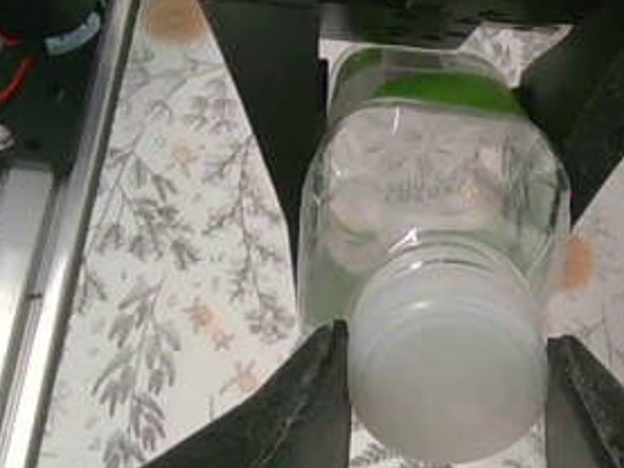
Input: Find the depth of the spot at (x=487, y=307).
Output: 13.7 cm.
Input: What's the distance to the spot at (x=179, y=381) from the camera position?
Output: 44.7 cm.
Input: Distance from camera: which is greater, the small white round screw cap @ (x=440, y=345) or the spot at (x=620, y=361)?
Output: The spot at (x=620, y=361).
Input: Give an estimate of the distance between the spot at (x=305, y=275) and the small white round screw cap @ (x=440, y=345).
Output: 5.3 cm.
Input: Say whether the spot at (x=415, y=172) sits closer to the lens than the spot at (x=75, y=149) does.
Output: Yes.
